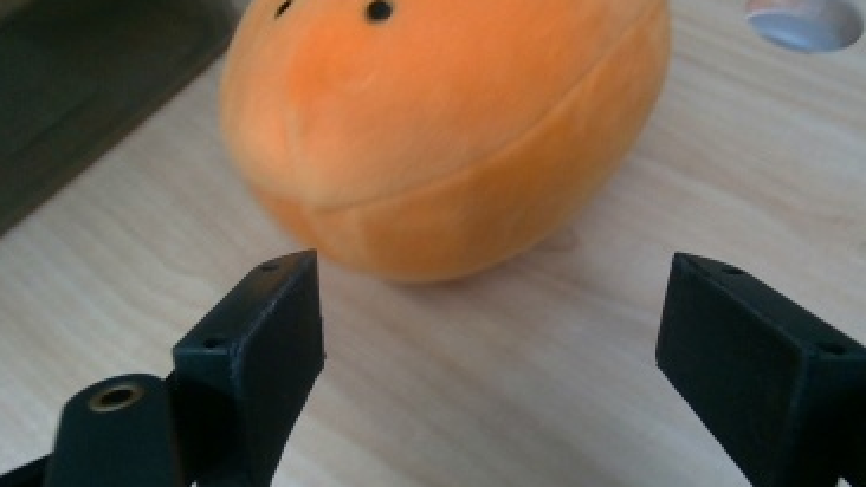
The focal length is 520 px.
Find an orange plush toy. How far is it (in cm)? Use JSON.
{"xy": [448, 109], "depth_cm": 12.1}
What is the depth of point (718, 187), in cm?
19.5
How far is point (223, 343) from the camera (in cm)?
7.0
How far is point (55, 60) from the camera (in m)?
0.249
